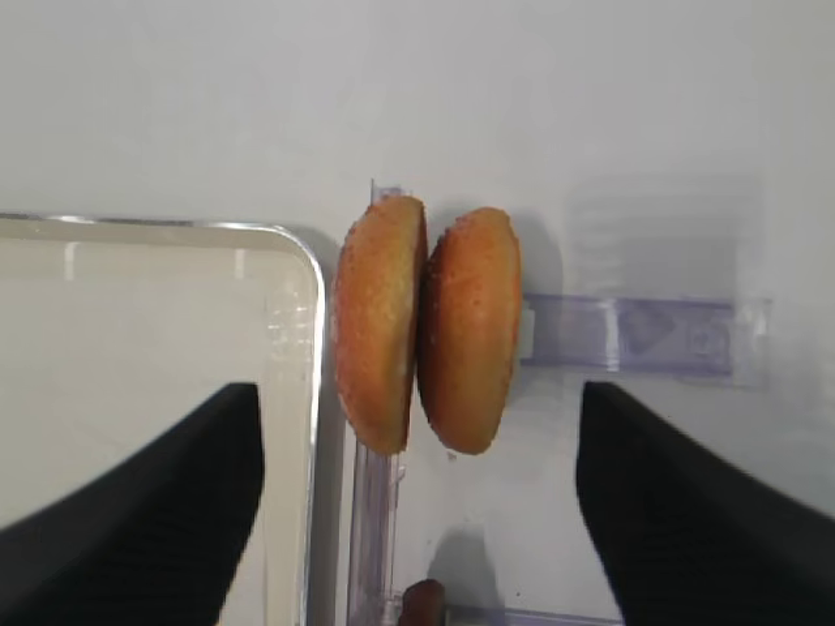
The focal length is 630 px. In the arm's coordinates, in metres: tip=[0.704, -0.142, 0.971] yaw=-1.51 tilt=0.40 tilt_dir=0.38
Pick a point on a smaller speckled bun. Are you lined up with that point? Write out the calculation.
Smaller speckled bun: pixel (471, 294)
Spot straight below the gripper: (451, 369)
Error right in the image ≈ 0.007 m
Error up in the image ≈ 0.025 m
Image right, in the arm's axes = (cos(yaw), sin(yaw)) = (cos(-1.51), sin(-1.51)) = (0.061, -0.998)
Image up, in the arm's axes = (-sin(yaw), cos(yaw)) = (0.998, 0.061)
Move = error right * image right + error up * image up = 0.007 * (0.061, -0.998) + 0.025 * (0.998, 0.061) = (0.025, -0.005) m
Target = tip + move = (0.704, -0.142) + (0.025, -0.005) = (0.729, -0.147) m
Length of the move = sqrt(0.025^2 + (-0.005)^2) = 0.025 m
Lined up (within 0.02 m)? 0.025 >= 0.02, so no
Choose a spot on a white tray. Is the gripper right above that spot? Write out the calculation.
White tray: pixel (132, 318)
Spot straight below the gripper: (451, 369)
Error right in the image ≈ -0.165 m
Error up in the image ≈ 0.011 m
Image right, in the arm's axes = (cos(yaw), sin(yaw)) = (cos(-1.51), sin(-1.51)) = (0.061, -0.998)
Image up, in the arm's axes = (-sin(yaw), cos(yaw)) = (0.998, 0.061)
Move = error right * image right + error up * image up = -0.165 * (0.061, -0.998) + 0.011 * (0.998, 0.061) = (0.001, 0.165) m
Target = tip + move = (0.704, -0.142) + (0.001, 0.165) = (0.705, 0.023) m
Length of the move = sqrt(0.001^2 + 0.165^2) = 0.165 m
Lined up (within 0.02 m)? 0.165 >= 0.02, so no
